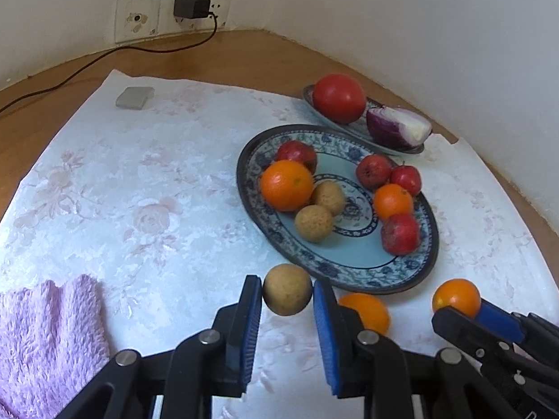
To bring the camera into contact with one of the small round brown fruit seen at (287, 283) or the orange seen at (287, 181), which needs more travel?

the orange

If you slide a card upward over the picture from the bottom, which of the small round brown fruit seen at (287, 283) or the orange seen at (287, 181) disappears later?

the orange

